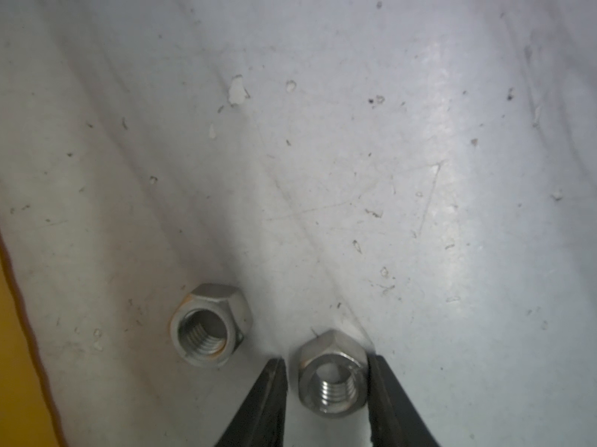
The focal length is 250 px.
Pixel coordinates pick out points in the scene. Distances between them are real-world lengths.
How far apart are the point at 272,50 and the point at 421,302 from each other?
9.5cm

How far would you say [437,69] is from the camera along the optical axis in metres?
0.078

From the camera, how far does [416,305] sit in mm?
88

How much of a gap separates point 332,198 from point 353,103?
30 millimetres

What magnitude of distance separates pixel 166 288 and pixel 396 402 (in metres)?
0.083

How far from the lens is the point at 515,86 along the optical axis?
0.077m

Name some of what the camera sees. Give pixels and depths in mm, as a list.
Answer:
- silver nut (331, 386): 88 mm

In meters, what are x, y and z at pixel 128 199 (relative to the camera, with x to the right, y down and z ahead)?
(-0.058, -0.008, 0.091)

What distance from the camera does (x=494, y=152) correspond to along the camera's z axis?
0.080 m

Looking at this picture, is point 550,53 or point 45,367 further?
point 45,367

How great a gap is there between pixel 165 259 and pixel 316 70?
3.15 inches

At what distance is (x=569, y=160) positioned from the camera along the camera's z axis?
0.256 ft

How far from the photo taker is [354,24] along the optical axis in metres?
0.078

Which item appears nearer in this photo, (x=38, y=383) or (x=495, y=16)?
(x=495, y=16)

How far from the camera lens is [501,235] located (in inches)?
3.26

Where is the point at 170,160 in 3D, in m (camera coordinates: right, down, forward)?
(-0.043, -0.020, 0.088)

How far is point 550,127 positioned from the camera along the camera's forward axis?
0.077 metres
